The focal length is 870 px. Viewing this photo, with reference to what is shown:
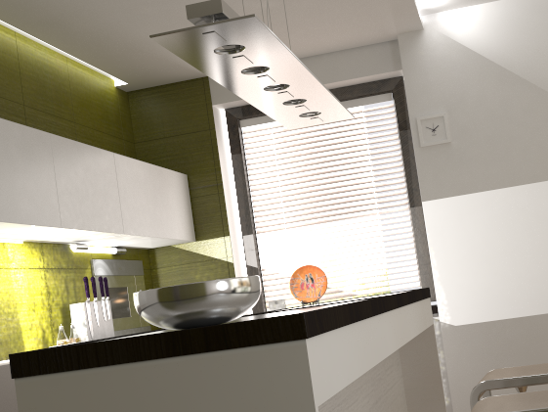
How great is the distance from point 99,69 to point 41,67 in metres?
0.66

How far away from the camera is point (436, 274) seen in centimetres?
508

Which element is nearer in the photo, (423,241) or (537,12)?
(537,12)

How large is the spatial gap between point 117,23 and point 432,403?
8.34 feet

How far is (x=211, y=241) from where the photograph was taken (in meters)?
5.58

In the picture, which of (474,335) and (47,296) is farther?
(474,335)

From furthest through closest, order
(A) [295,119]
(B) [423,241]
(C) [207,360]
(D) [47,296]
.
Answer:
(B) [423,241] > (D) [47,296] > (A) [295,119] > (C) [207,360]

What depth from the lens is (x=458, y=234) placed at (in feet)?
16.6

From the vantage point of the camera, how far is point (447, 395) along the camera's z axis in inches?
202

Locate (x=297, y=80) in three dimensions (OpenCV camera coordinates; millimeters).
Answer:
(91, -473, 3319)

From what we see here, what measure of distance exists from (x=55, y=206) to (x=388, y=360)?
1.71 metres

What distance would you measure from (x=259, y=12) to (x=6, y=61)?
1277 mm

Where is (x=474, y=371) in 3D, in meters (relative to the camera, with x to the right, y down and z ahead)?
(1.18, 0.97, 4.98)

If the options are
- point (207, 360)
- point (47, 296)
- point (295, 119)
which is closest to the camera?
point (207, 360)

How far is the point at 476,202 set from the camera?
5.06m

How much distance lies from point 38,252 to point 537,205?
2.77 m

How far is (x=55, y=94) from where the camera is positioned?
15.9ft

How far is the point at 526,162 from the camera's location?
5.00 metres

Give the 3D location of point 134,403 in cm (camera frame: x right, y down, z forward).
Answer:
(-29, 42, 184)

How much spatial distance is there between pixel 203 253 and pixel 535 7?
2.53 metres

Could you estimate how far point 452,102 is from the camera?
5.14 meters

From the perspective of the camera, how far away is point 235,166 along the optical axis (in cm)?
574

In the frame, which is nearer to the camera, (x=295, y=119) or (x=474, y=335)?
(x=295, y=119)
